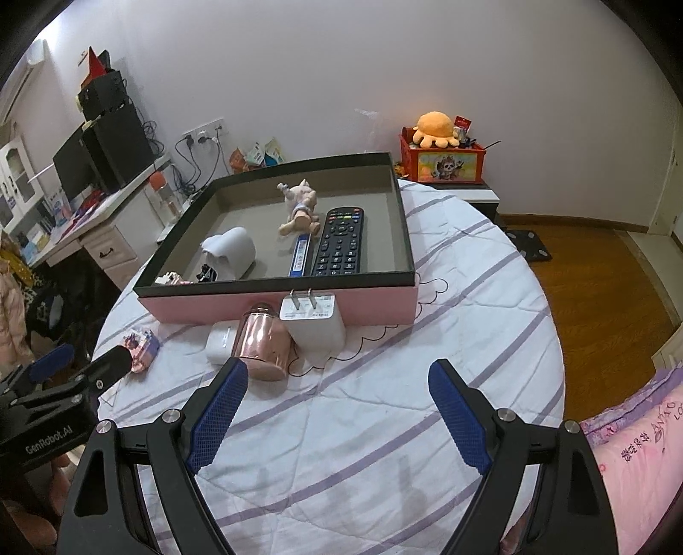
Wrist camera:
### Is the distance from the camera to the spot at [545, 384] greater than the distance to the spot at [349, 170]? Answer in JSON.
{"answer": false}

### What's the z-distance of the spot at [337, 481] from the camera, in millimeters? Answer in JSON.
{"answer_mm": 141}

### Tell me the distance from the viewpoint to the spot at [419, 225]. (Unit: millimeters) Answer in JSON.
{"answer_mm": 293}

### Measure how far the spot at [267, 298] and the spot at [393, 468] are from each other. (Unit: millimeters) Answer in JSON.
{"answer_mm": 156}

